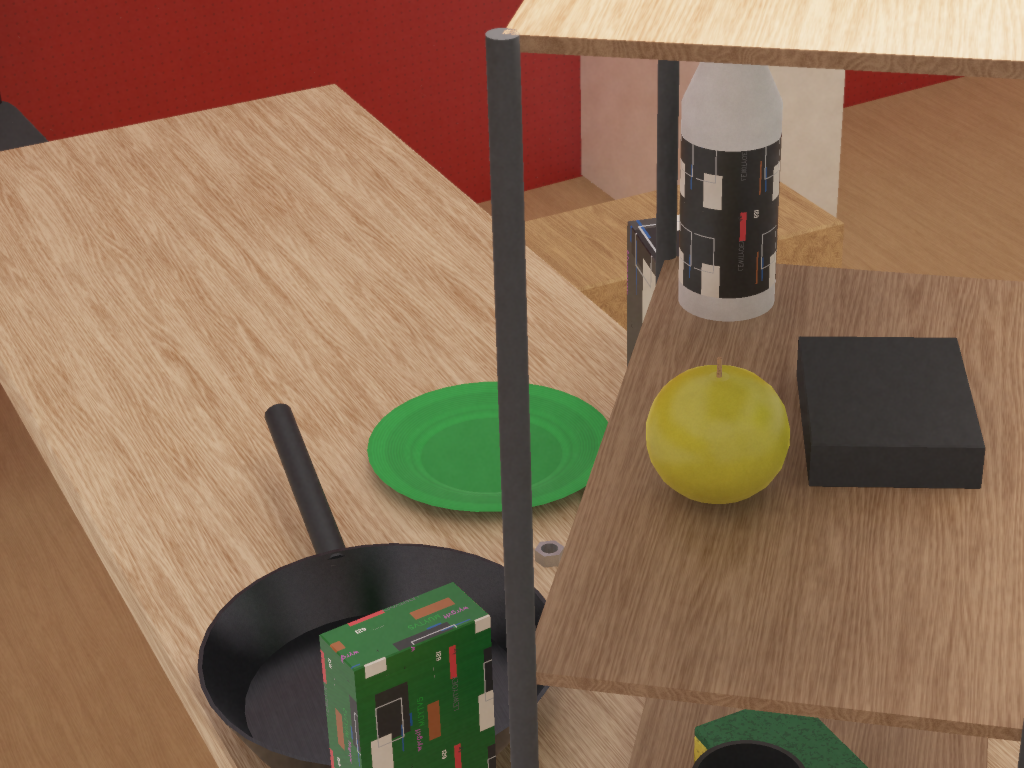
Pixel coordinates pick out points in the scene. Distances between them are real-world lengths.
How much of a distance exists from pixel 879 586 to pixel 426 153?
2.999 m

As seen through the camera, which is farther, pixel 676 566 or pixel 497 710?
pixel 497 710

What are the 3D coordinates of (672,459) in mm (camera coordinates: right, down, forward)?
(77, 36, 969)

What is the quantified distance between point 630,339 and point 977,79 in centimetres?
306.4

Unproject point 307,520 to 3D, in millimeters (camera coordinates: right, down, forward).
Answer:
(-148, 99, 1452)

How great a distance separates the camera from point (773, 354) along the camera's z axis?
1126 millimetres

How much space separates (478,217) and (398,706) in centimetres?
94.8

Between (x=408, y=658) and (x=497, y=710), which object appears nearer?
(x=408, y=658)

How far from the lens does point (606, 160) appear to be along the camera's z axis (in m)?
3.955

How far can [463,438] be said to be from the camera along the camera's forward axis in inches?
64.06

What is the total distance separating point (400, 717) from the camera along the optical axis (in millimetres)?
1122

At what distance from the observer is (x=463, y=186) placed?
394.0 cm

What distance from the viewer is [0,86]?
3381mm

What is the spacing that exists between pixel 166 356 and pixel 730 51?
1.117 meters

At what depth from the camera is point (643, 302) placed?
5.159 feet

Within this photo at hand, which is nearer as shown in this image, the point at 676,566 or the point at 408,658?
the point at 676,566

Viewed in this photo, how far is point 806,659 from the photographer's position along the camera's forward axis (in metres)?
0.887
